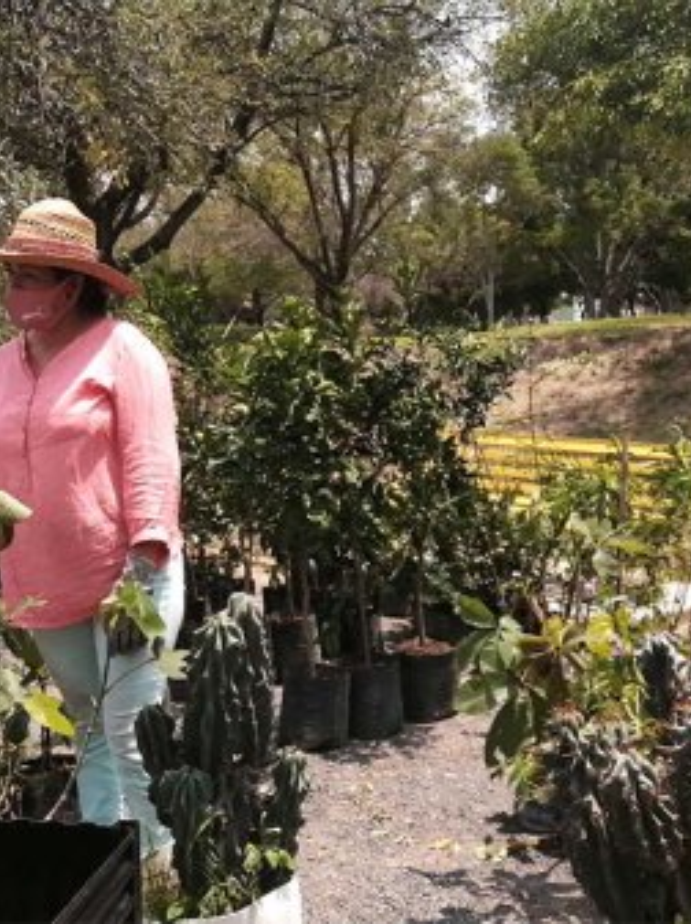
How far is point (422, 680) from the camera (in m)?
5.031
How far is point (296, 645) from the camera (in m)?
5.023
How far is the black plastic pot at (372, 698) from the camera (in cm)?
481.2
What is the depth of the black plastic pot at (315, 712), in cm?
465.6
